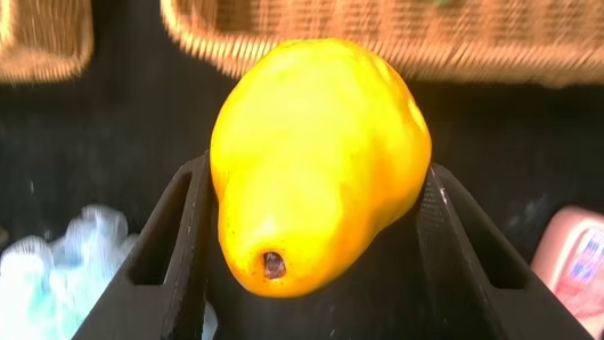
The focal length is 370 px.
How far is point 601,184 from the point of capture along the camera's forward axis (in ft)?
0.765

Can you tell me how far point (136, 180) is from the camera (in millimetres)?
252

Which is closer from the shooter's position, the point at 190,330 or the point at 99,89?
the point at 190,330

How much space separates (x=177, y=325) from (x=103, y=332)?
0.57 inches

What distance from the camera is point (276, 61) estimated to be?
10.8 cm

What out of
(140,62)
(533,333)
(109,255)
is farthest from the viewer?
(140,62)

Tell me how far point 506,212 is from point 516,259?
6.42 inches

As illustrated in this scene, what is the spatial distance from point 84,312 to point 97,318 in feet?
0.404

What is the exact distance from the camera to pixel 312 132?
0.299 ft

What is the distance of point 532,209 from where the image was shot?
23.7cm

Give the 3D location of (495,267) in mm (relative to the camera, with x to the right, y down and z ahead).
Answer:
(49, 25, 96)

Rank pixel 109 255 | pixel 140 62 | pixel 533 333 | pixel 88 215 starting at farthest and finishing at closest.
pixel 140 62 > pixel 88 215 > pixel 109 255 > pixel 533 333

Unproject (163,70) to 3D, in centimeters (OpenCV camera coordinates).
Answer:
(-9.2, -6.6, 24.4)

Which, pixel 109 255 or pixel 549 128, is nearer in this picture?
pixel 109 255

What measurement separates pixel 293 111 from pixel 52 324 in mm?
166

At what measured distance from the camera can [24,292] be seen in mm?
175

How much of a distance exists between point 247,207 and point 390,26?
0.184 metres

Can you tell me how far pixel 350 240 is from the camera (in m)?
0.087

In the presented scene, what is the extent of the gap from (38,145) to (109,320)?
238 millimetres

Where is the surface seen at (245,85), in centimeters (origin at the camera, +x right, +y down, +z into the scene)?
(-1.7, -2.5, 11.1)

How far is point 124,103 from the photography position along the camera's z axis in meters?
0.248

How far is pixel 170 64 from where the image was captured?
0.799 feet
